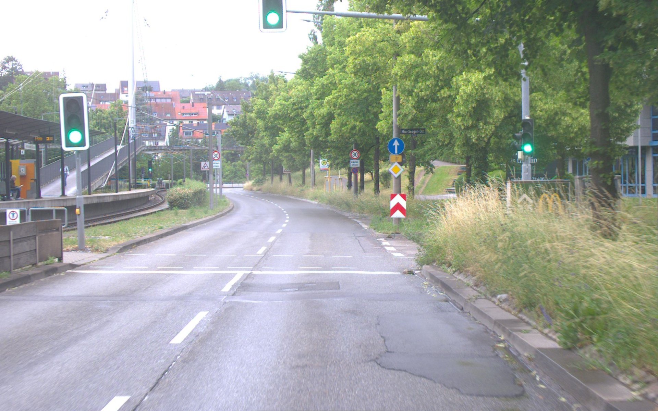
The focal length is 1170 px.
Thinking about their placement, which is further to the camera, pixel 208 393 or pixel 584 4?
pixel 584 4

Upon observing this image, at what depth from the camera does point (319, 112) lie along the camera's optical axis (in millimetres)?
68746

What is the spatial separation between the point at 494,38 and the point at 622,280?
6.53 m

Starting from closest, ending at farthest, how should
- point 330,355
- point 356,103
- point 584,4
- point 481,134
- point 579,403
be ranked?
point 579,403
point 330,355
point 584,4
point 481,134
point 356,103

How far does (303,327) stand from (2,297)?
5.78 meters

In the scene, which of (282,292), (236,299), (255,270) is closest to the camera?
(236,299)

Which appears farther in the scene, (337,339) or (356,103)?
(356,103)

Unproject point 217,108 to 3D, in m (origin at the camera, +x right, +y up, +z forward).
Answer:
(-5.81, 4.87, 62.23)

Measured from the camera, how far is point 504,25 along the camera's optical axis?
14.7 m

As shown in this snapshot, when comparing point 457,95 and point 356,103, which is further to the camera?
point 356,103

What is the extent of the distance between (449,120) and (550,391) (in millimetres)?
32338

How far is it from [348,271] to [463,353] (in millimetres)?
12105

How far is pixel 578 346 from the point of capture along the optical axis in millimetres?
9888

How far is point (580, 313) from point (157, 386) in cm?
352

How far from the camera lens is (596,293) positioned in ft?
30.5

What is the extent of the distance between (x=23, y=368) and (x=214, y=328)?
129 inches

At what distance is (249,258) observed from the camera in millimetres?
27162

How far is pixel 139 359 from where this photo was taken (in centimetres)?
1090

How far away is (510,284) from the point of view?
14290 mm

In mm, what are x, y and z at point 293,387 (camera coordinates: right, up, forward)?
(-260, -1472, 9320)

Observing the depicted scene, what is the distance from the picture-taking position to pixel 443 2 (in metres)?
16.3

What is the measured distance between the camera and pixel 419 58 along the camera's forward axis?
124ft

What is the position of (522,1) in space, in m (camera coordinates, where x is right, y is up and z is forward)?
(2.47, 2.51, 14.83)
